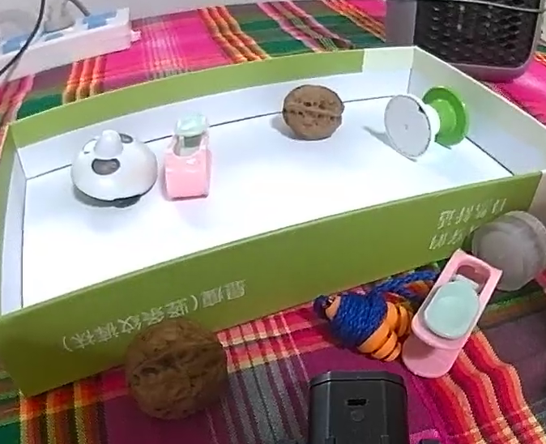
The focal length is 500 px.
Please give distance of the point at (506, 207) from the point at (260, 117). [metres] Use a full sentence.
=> A string stretched from the point at (506, 207) to the point at (260, 117) would measure 0.150 metres.
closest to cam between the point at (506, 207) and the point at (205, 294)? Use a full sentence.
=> In the depth comparison of the point at (506, 207) and the point at (205, 294), the closer one is the point at (205, 294).
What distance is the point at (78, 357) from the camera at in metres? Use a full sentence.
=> The point at (78, 357) appears at a camera distance of 0.142 metres.
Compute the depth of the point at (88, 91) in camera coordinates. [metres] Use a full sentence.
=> The point at (88, 91) lies at roughly 0.338 metres from the camera.
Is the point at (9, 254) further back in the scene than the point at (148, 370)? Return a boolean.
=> True
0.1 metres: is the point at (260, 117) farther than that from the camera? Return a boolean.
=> True
